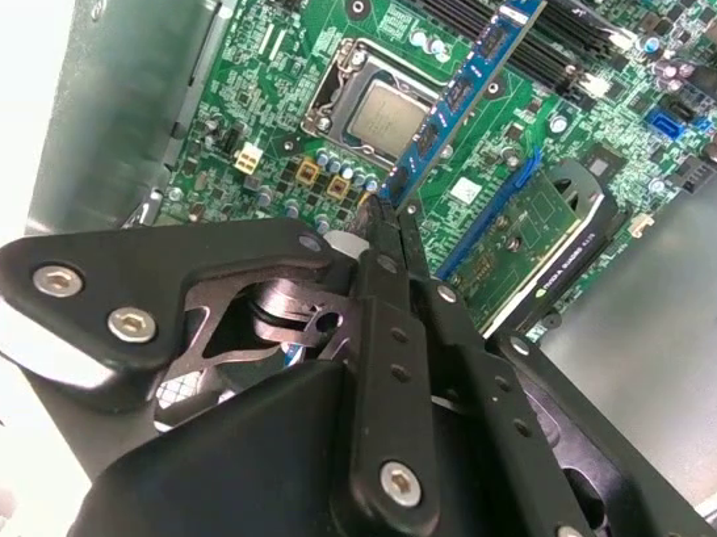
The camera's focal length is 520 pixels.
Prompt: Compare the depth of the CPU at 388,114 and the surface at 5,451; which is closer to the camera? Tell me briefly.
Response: The surface at 5,451, I think.

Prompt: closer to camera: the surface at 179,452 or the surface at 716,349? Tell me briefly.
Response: Closer: the surface at 179,452

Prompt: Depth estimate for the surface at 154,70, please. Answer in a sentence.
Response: I'd say 19.2 cm.

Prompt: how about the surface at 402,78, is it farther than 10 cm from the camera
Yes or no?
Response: Yes

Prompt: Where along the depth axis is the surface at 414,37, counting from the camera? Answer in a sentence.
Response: It's about 23.8 cm away.

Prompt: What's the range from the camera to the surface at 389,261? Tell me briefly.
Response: Estimated at 12.9 cm.

